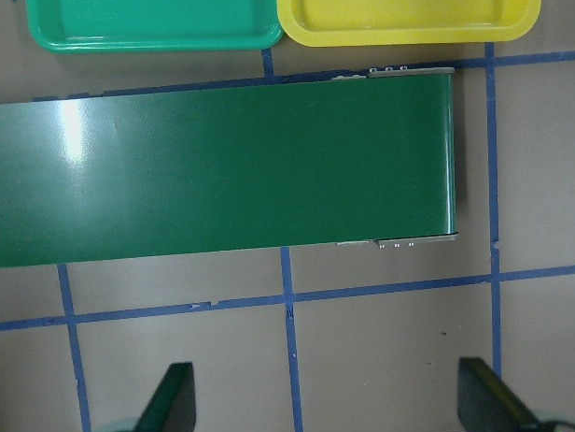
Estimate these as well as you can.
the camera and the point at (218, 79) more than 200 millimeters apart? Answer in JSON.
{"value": true}
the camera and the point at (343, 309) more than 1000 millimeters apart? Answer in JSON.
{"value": false}
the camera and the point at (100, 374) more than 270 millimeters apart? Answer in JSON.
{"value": true}
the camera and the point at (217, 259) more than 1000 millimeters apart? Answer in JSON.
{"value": false}
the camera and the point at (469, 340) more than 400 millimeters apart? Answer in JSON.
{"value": true}
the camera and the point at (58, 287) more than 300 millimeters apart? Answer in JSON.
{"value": true}
